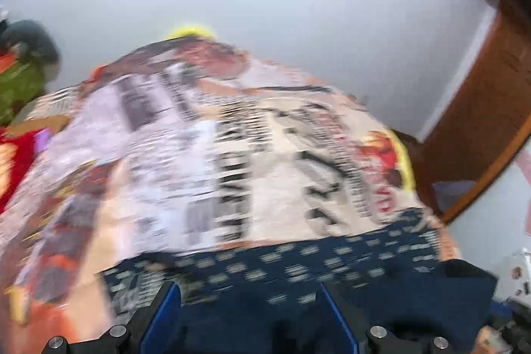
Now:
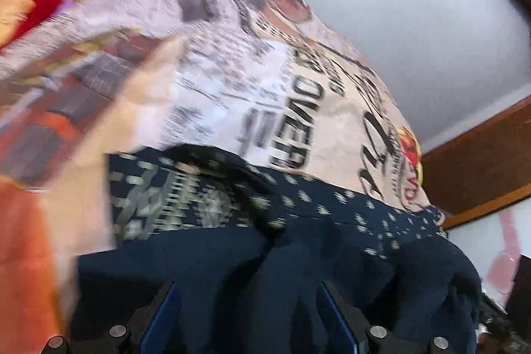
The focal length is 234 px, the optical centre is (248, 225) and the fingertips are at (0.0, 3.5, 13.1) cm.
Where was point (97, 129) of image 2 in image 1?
[88, 256]
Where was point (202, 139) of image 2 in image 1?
[161, 240]
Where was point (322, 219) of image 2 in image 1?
[247, 285]
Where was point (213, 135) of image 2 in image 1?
[168, 235]
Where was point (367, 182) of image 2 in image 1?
[320, 221]
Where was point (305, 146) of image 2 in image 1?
[244, 215]
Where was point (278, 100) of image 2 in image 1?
[208, 185]
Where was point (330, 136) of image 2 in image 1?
[265, 195]
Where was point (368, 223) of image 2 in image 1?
[311, 269]
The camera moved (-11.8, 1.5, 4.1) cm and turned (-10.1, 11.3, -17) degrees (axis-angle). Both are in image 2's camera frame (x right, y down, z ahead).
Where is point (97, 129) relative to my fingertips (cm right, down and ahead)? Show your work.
Match in image 1: (88, 256)
Lens distortion: too large to triangulate
Estimated depth: about 15.8 cm
Right of the camera: about -13.0 cm
Down from the camera: about -8.2 cm
Offset = (right, down, depth) - fingertips = (-13.0, -8.2, 15.8) - (0.0, 3.5, 13.1) = (-13.0, -11.7, 2.7) cm
Between the fingers? no
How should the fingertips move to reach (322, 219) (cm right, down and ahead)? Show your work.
Match in image 1: (247, 285)
Lens distortion: small
Corrected for the turn = (247, 285) rotated by (10.1, -11.3, 17) degrees = (190, 234)
Parallax in x = 190 - 322 = -132 px
Pixels from centre = 190 - 248 = -58 px
Depth = (focal length * move right - pixels from centre * move ahead) / parallax = (234 * (-11.8) - (-58) * 4.1) / (-132) = (-2761.2 - (-237.8)) / (-132) = -2523.4 / (-132) = 19.1 cm
Right of the camera: about 6.2 cm
Down from the camera: about -0.5 cm
Offset = (right, down, depth) - fingertips = (6.2, -0.5, 19.1) - (0.0, 3.5, 13.1) = (6.2, -4.0, 6.0) cm
Between the fingers? no
